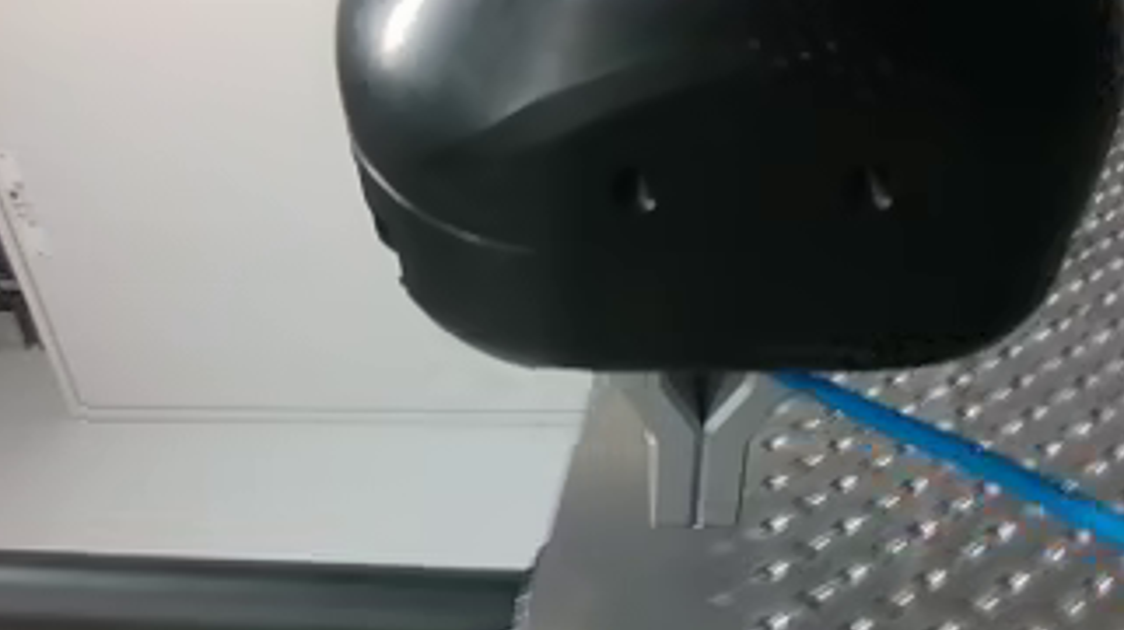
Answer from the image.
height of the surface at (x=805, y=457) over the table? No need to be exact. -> approx. 0 inches
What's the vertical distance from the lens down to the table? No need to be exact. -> approx. 7 inches
